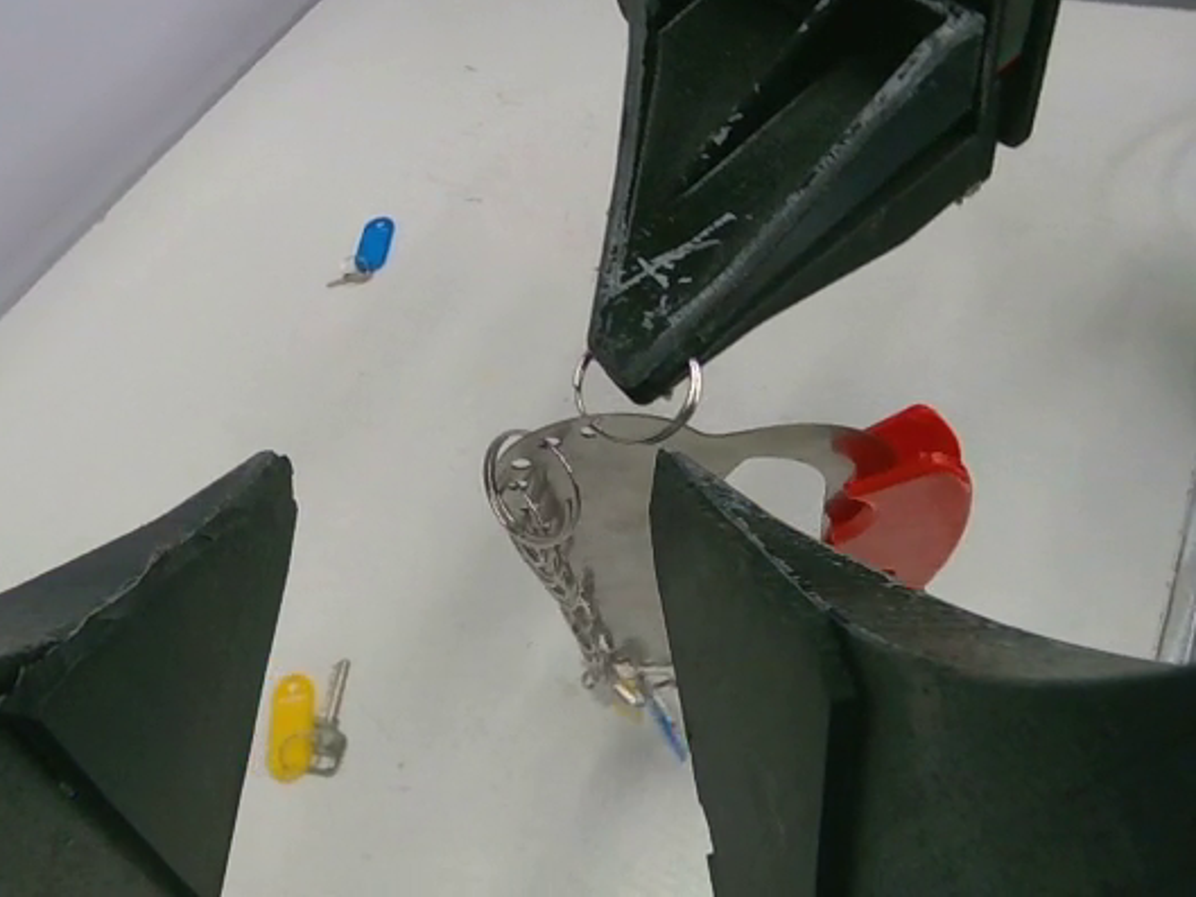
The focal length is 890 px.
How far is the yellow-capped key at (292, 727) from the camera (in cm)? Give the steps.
Real size ≈ 4.8 cm
Endpoints: (292, 674), (292, 780)
Size in pixels = 780 - 674 = 106 px
Distance = focal length * real size / size in pixels = 890 * 4.8 / 106 = 40.3 cm
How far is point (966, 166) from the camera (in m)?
0.168
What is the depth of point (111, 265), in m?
0.657
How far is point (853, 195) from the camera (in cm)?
15.3
